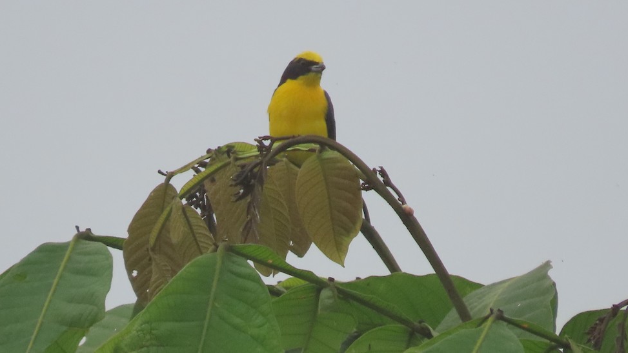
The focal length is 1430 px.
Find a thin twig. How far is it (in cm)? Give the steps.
Location: (395, 206)
Endpoints: (312, 135), (469, 319)
Apparent span = √((469 - 312)² + (319 - 135)²) = 242 px
True span ≈ 18.0 cm
Distance = focal length × true span / apparent span = 1430 × 18.0 / 242 = 106.4 cm
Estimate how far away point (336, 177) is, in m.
1.114
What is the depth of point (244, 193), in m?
1.062
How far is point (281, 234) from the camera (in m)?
1.172
